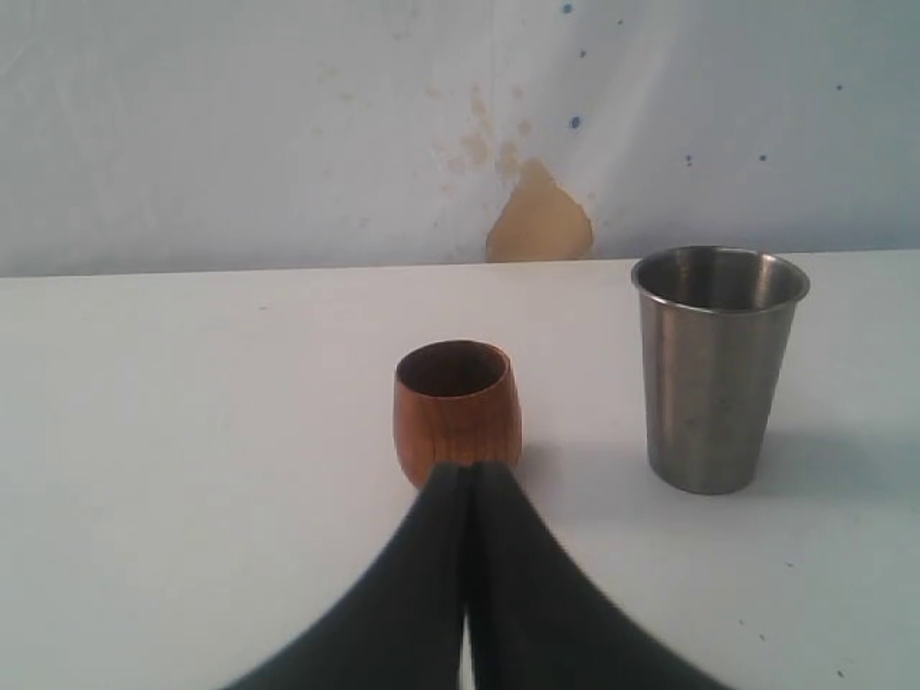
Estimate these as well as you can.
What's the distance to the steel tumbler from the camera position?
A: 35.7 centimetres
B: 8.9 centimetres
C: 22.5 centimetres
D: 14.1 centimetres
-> A
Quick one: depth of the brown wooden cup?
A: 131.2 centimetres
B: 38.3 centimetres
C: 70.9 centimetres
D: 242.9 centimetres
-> B
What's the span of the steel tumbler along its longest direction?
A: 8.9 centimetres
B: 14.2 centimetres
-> B
